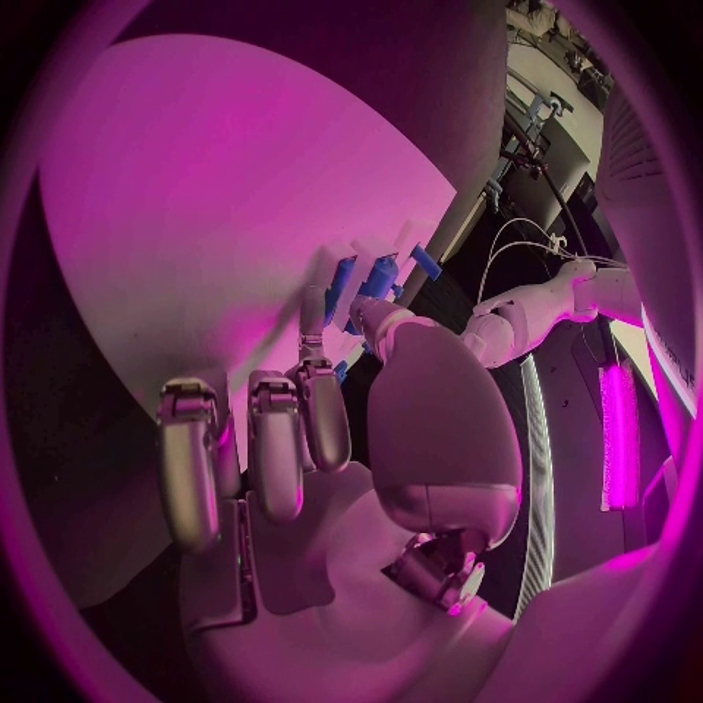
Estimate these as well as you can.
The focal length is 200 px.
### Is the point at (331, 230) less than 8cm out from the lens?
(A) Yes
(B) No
(B) No

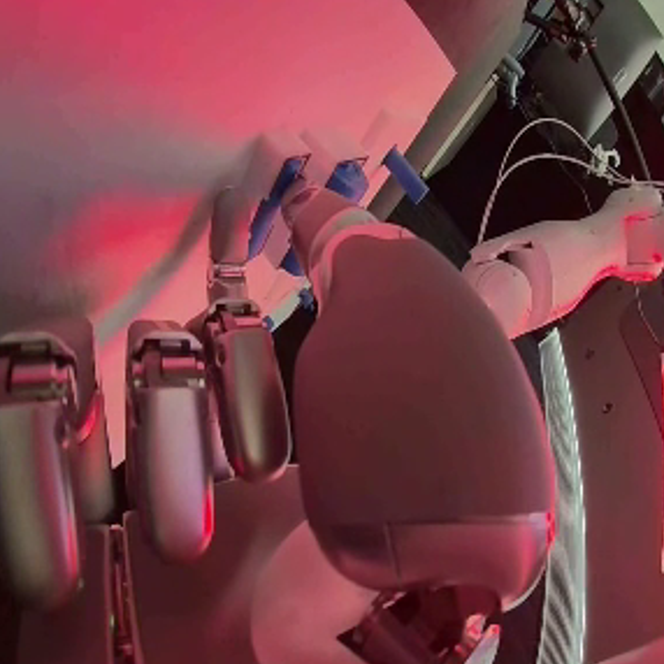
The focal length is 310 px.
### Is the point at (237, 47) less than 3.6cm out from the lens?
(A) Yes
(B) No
(B) No

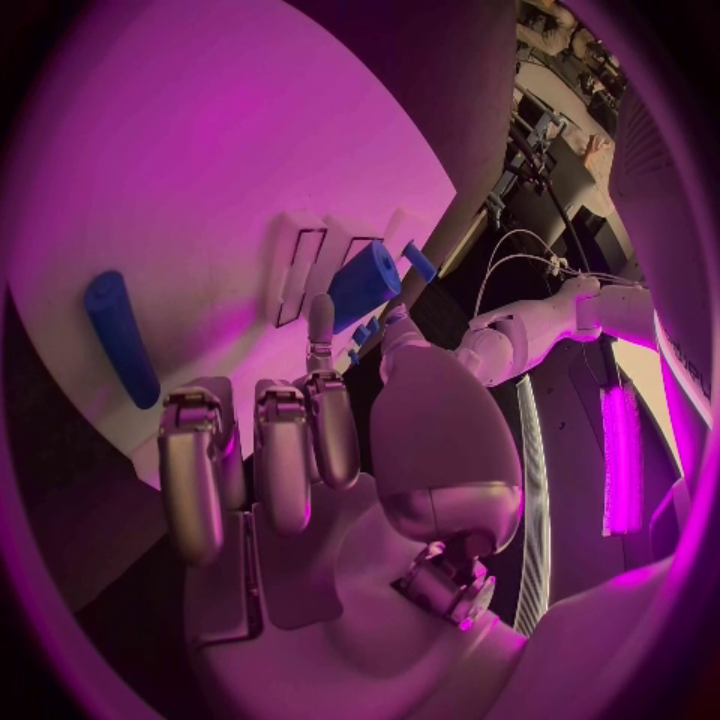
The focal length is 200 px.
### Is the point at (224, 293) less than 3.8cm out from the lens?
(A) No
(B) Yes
(A) No

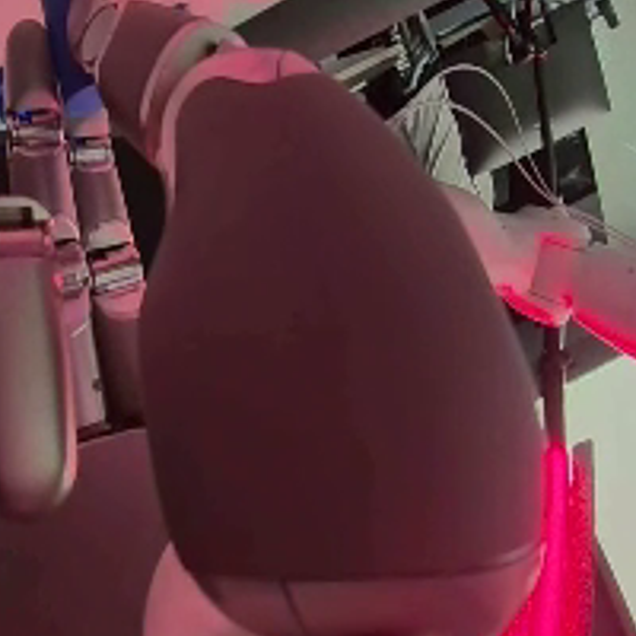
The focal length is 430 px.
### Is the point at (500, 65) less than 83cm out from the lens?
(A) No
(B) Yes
(A) No

